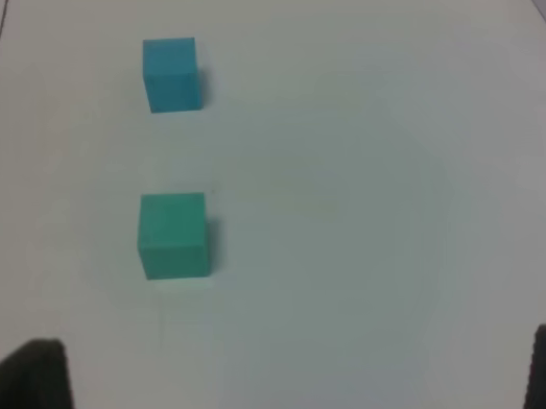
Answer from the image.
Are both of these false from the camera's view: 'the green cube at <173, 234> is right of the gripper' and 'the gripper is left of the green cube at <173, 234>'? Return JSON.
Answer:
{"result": "yes"}
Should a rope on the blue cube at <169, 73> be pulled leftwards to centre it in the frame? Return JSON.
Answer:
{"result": "no"}
